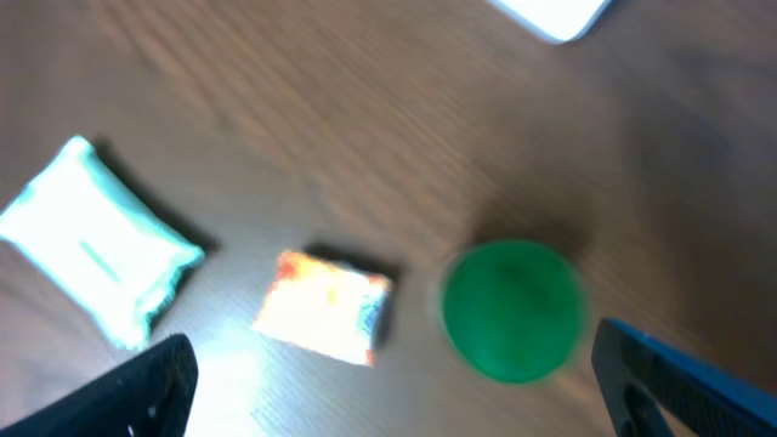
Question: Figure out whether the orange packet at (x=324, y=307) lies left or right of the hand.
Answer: left

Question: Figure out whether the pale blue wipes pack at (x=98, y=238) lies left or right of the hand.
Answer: left

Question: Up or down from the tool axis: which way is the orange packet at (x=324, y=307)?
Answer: down

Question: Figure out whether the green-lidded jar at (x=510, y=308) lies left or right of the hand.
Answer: right

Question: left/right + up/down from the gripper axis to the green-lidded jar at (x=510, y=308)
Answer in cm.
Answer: right 6 and down 4

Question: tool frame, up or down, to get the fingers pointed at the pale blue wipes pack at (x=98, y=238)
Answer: down

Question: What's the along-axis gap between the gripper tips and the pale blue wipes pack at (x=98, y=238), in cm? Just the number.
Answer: 15

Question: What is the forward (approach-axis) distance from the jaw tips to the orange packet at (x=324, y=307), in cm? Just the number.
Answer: 12

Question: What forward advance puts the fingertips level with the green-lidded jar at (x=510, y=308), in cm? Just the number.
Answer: 8

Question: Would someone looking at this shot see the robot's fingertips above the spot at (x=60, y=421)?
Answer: yes

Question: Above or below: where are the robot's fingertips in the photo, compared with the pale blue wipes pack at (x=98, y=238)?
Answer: below

